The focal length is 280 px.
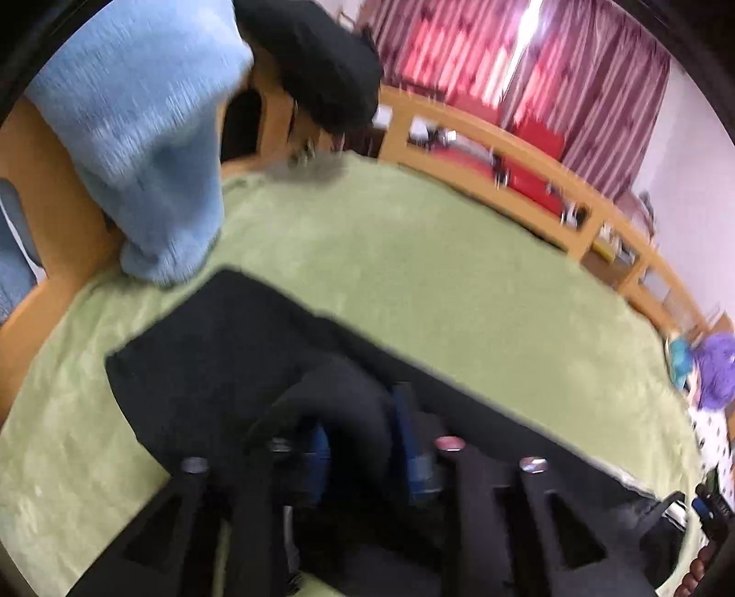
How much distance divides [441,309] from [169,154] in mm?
409

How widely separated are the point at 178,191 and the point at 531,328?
22.31 inches

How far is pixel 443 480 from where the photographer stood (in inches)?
2.53

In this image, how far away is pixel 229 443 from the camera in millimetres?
192

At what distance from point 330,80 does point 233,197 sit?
0.917 ft

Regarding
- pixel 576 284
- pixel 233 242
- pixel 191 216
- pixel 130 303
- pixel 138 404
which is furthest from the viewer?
pixel 576 284

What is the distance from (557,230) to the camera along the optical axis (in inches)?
26.91

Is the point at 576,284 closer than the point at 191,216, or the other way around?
the point at 191,216

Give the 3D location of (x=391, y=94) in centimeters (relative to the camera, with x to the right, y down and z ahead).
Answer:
(8.1, -60.3, 58.7)

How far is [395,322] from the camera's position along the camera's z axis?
0.350 m

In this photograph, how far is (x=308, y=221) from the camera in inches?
18.10

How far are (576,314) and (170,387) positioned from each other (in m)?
0.733

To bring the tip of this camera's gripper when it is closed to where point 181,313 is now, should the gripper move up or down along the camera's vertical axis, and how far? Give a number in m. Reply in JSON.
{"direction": "up", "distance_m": 0.038}

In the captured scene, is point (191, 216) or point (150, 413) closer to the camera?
point (150, 413)

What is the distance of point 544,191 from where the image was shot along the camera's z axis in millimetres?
1295

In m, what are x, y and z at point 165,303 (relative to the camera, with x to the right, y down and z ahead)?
(-0.230, -0.016, 0.273)

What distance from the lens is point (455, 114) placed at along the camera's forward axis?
1.907 ft

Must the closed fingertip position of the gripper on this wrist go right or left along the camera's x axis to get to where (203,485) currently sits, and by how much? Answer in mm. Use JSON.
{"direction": "left", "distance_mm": 41}

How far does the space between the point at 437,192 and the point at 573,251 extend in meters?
0.491

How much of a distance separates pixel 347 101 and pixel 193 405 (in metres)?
0.520

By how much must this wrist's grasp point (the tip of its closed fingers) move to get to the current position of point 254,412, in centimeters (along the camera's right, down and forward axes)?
(-9.1, 4.6, 8.8)

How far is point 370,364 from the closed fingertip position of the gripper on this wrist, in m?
0.144

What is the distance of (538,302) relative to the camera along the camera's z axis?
0.490 metres

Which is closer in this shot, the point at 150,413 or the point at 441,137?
the point at 150,413

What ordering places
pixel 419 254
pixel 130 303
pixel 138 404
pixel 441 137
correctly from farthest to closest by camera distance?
pixel 441 137, pixel 419 254, pixel 130 303, pixel 138 404

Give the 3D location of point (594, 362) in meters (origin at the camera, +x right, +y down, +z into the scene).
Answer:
(0.468, 0.091, 0.420)

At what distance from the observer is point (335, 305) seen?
34.3 centimetres
